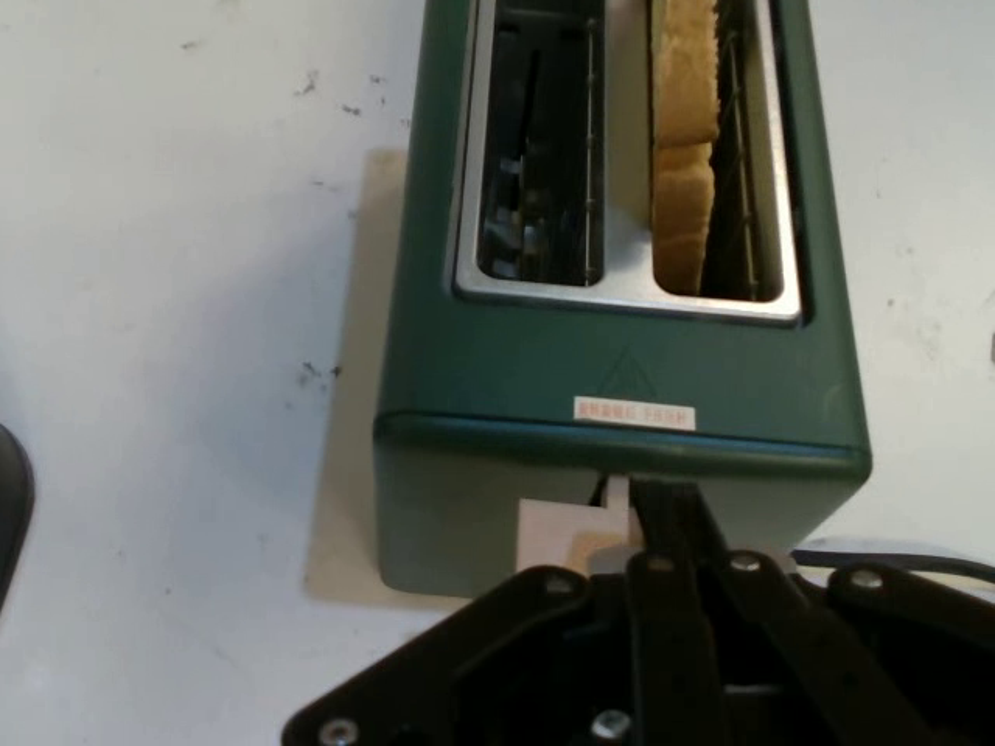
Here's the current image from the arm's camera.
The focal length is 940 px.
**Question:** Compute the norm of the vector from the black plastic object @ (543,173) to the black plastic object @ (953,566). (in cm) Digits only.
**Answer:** 23.3

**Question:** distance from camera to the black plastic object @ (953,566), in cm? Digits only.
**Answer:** 39.0

